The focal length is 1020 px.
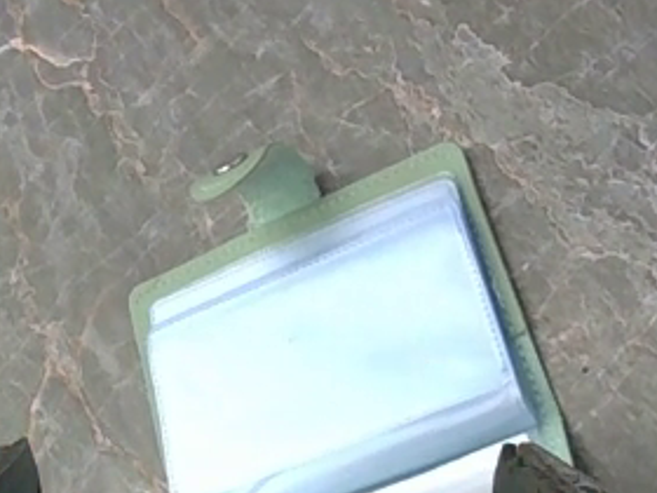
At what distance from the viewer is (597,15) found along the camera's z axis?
0.272 m

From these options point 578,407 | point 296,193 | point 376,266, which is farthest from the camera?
point 296,193

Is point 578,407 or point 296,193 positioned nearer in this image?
point 578,407

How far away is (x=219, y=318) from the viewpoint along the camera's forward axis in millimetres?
273

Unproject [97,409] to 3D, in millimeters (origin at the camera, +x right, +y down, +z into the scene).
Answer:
(-68, 48, 291)

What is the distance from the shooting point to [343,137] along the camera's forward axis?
0.290m

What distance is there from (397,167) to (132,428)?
104 mm

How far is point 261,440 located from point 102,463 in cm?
5.8

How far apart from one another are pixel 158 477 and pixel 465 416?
0.300 ft

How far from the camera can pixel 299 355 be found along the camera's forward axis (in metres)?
0.258

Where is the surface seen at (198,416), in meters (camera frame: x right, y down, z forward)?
(-0.034, 0.045, 0.263)

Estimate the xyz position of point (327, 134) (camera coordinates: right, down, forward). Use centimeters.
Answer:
(-0.1, -3.1, 29.3)

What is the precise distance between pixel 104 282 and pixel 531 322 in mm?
132

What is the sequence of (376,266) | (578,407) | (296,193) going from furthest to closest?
(296,193) → (376,266) → (578,407)

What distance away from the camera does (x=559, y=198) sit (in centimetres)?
25.7

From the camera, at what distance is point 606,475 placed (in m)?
0.227

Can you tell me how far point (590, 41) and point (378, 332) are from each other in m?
0.093

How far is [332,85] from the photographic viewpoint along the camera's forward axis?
29.9cm

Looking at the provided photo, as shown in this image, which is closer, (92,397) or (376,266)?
(376,266)

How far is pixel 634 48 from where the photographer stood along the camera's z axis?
264 mm

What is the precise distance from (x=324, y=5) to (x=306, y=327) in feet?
0.345

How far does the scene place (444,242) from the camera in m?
0.253
